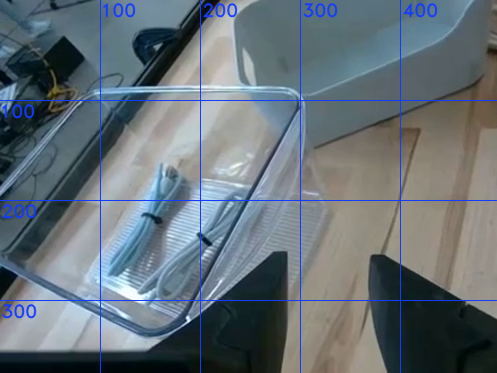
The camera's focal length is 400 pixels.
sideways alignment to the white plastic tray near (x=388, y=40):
Right 84 mm.
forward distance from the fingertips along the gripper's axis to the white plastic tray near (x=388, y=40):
325 mm.
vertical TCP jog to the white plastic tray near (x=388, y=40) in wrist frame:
Up 73 mm.
